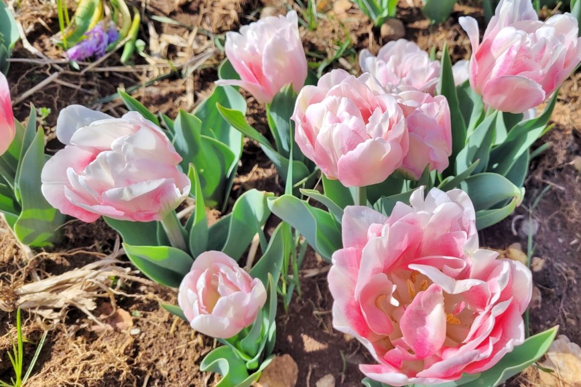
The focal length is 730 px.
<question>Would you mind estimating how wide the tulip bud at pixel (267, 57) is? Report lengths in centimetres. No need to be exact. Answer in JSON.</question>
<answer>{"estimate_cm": 5}</answer>
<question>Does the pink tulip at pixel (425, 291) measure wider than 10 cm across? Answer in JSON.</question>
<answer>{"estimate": false}</answer>
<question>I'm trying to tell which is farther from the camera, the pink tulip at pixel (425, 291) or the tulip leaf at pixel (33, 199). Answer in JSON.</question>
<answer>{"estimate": "tulip leaf"}</answer>
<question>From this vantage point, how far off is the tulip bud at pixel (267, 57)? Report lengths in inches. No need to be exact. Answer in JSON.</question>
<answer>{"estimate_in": 16}</answer>
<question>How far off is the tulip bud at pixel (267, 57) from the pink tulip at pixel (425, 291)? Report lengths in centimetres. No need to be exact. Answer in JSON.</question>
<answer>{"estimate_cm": 16}</answer>
